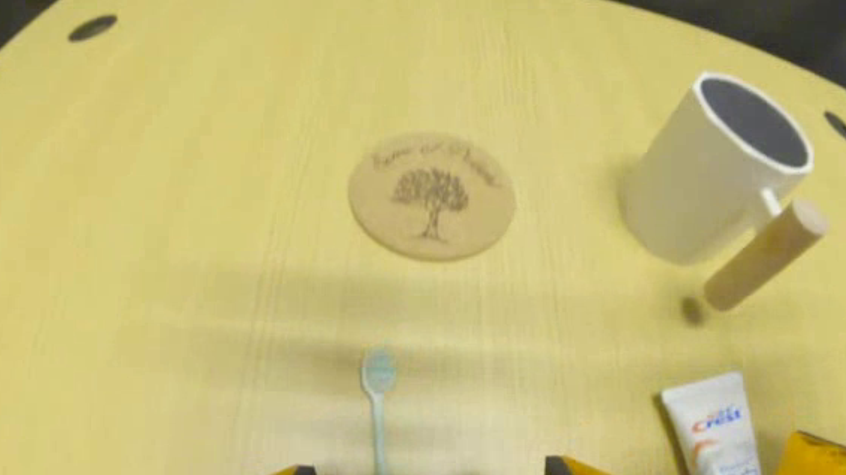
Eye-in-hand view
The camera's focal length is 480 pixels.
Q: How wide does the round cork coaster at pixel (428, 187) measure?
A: 95 millimetres.
